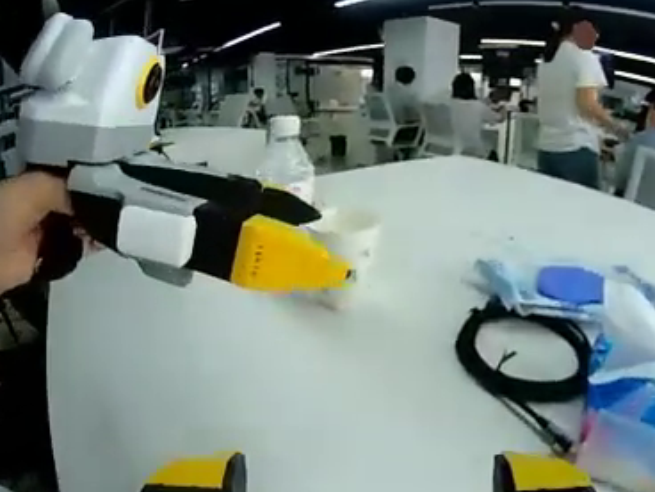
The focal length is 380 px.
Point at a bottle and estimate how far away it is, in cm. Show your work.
Position in the image: (285, 166)
Edges: (263, 156), (308, 160)
Span in the image = √((308 - 263)² + (160 - 156)²) = 45 px
Actual span ≈ 4.6 cm
Depth = focal length · actual span / span in the image = 380 · 4.6 / 45 = 38.8 cm
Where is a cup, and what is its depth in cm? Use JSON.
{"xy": [360, 239], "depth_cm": 33.8}
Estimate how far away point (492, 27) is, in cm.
415.0
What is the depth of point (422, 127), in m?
3.235
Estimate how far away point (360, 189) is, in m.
0.792
